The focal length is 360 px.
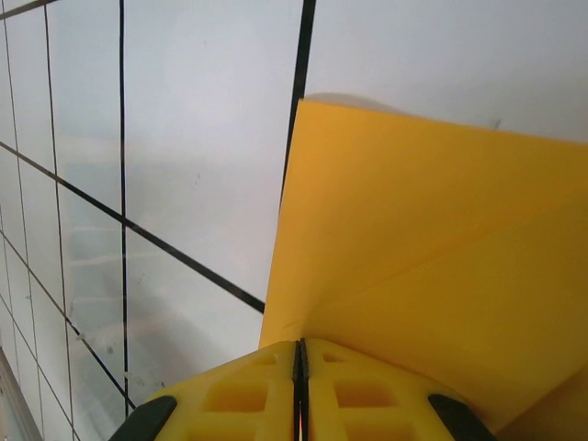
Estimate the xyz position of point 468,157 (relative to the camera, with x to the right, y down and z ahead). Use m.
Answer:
(0.029, -0.011, 0.060)

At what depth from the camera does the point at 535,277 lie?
2.17 inches

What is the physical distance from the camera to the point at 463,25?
61mm

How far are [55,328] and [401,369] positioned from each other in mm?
300

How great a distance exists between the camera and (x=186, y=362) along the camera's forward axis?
14.3 centimetres

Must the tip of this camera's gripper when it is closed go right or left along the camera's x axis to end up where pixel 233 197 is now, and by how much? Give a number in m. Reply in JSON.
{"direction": "left", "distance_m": 0.020}

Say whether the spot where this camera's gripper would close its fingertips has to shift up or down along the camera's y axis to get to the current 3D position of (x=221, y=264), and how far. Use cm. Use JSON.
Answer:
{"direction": "up", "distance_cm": 2.1}

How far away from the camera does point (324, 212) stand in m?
0.08

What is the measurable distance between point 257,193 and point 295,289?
2.9 centimetres

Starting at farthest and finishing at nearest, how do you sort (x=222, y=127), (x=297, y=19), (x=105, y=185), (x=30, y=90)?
(x=30, y=90)
(x=105, y=185)
(x=222, y=127)
(x=297, y=19)

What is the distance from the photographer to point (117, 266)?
180mm

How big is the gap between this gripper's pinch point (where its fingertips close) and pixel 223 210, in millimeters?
50

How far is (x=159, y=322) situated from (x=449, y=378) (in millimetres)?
125

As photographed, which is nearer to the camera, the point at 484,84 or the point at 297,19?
the point at 484,84

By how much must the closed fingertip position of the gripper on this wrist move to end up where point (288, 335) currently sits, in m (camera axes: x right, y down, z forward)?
(-0.004, -0.004, 0.004)

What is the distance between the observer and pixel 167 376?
0.514 ft

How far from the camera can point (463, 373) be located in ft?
0.21

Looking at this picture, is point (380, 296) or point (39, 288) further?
point (39, 288)

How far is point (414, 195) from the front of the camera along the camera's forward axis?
0.220 feet

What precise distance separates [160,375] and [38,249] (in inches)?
7.77

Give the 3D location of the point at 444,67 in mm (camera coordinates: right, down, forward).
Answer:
(27, -28, 64)

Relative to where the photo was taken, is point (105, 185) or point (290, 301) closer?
point (290, 301)

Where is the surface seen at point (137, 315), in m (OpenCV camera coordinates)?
(-0.074, 0.043, 0.171)

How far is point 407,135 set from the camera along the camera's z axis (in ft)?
0.22

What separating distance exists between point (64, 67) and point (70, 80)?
0.036 feet

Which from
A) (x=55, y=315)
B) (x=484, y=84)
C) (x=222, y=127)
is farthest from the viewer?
(x=55, y=315)
